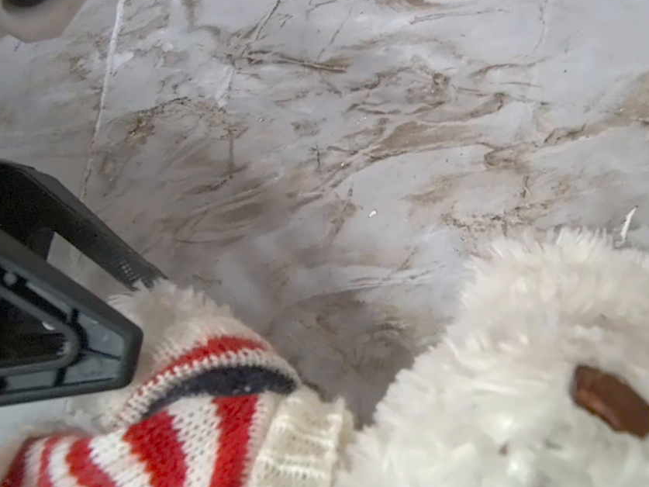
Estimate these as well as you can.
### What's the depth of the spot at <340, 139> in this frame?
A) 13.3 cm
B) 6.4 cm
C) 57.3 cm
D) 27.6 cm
D)

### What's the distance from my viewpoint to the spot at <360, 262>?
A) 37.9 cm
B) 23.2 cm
B)

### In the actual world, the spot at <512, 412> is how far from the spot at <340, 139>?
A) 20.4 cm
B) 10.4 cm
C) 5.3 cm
A)

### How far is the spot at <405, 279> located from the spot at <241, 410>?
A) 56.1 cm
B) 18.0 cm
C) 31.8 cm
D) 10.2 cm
D)

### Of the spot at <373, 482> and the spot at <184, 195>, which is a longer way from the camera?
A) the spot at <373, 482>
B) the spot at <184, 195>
B)

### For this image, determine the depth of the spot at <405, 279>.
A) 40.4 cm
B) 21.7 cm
B)

